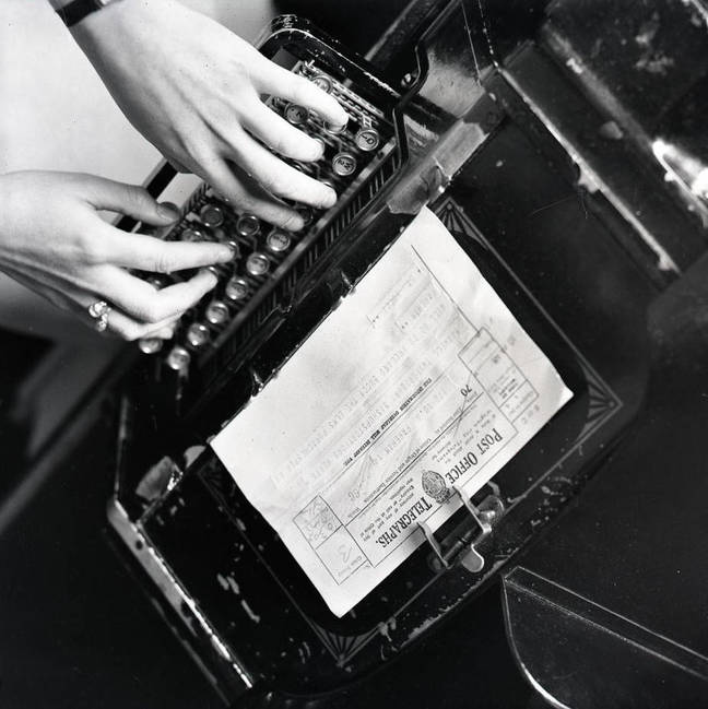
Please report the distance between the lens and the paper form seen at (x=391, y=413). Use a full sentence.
The camera's distance to the paper form seen at (x=391, y=413) comes out to 74.7 centimetres.
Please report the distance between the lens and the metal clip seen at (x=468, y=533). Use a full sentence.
The camera's distance to the metal clip seen at (x=468, y=533) comes out to 73.7 centimetres.
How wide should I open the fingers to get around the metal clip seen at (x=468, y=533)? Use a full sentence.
Side to side, the width of the metal clip seen at (x=468, y=533) is about 6.0 centimetres.
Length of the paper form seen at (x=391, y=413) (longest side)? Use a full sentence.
Based on the photo, the length of the paper form seen at (x=391, y=413) is estimated at 20.3 centimetres.
